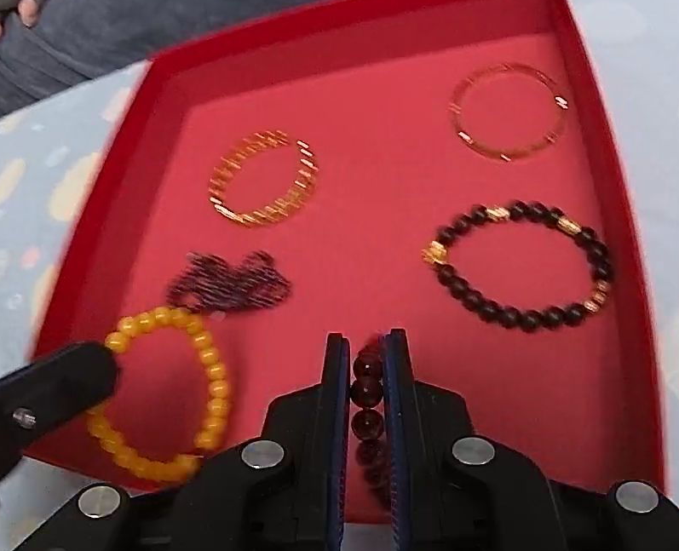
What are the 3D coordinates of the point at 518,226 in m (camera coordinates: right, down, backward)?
(0.072, -0.019, -0.203)

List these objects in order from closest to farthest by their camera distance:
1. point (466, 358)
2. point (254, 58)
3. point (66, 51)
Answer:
point (466, 358)
point (254, 58)
point (66, 51)

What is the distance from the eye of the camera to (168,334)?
24.6 centimetres

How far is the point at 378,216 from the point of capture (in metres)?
0.234

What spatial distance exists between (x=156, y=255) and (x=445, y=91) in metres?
0.176

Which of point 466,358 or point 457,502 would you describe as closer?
point 457,502

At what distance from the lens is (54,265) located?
1.037ft

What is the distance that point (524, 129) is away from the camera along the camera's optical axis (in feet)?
0.741

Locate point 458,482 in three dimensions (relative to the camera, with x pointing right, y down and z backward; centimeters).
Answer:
(1.8, 3.3, -7.7)

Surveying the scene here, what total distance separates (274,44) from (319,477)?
0.853 feet

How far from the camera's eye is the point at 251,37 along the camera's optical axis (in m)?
0.276

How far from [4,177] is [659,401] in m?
0.512

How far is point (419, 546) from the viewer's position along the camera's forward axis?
0.226ft

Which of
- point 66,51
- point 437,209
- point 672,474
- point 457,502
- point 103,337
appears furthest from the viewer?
point 66,51

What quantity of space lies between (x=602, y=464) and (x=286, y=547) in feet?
0.412

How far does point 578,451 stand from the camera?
156 mm

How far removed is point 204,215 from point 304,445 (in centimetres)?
21.1

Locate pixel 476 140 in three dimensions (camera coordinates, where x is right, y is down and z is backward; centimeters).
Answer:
(6.3, -6.1, -23.0)

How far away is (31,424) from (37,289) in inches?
8.89

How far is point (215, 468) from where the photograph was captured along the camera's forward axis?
0.260 feet

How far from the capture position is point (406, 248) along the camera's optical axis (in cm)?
22.1

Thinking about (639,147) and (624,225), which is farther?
(639,147)

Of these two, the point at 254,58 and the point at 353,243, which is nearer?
the point at 353,243
